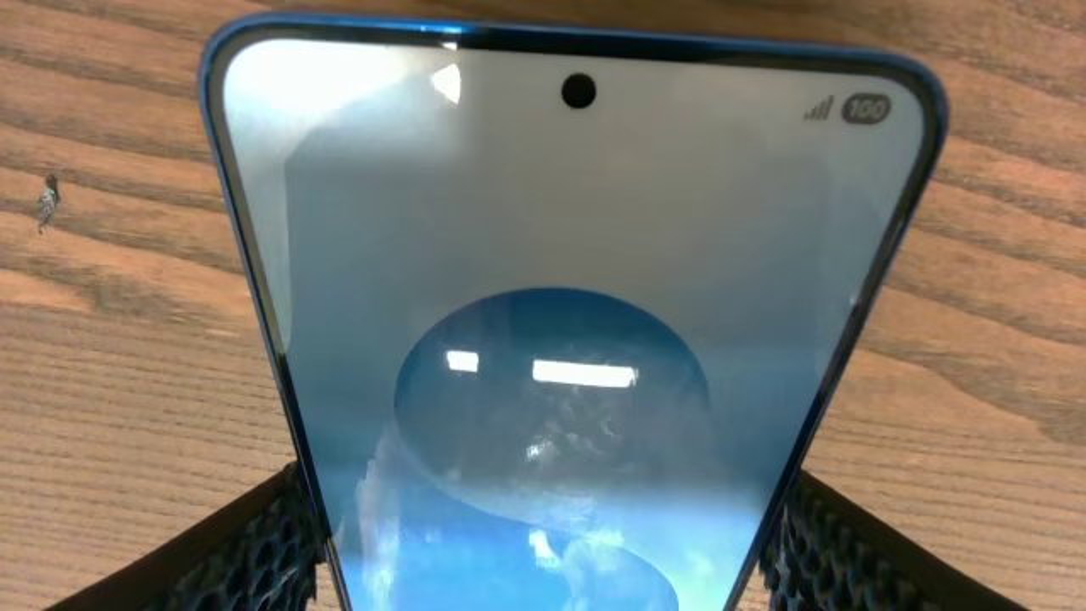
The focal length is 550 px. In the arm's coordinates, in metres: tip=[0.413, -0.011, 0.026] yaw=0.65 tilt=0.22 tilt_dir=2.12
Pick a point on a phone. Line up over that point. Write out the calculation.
Phone: pixel (570, 219)
Spot straight below the gripper: (542, 501)
Error right in the picture ≈ 0.003 m
Error up in the picture ≈ 0.049 m
Picture right, in the arm's axes = (cos(yaw), sin(yaw)) = (cos(0.65), sin(0.65)) = (0.796, 0.605)
Picture up, in the arm's axes = (-sin(yaw), cos(yaw)) = (-0.605, 0.796)
Move = error right × picture right + error up × picture up = 0.003 × (0.796, 0.605) + 0.049 × (-0.605, 0.796) = (-0.027, 0.041) m
New position = tip + move = (0.413, -0.011) + (-0.027, 0.041) = (0.386, 0.030) m
Length of the move = √((-0.027)² + 0.041²) = 0.049 m
Lined up before the move (within 0.02 m)? 0.049 ≥ 0.02, so no
